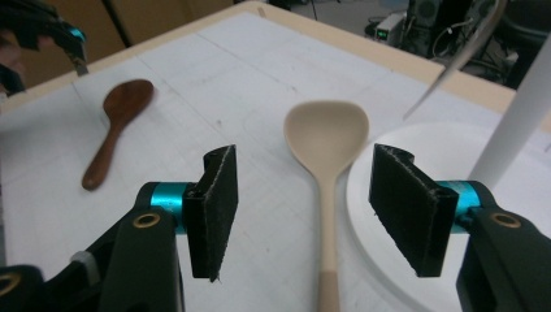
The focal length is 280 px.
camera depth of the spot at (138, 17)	65.7 in.
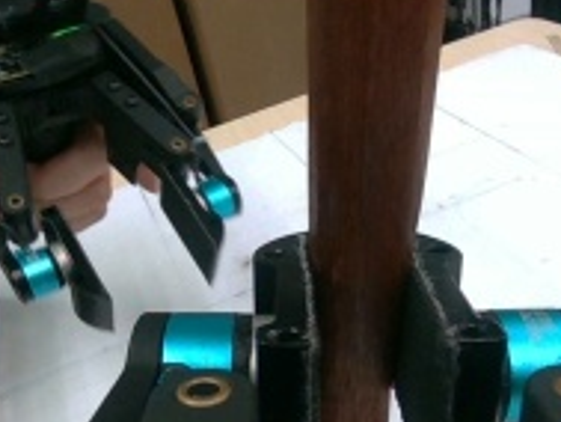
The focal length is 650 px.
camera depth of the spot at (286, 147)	21.6 in.
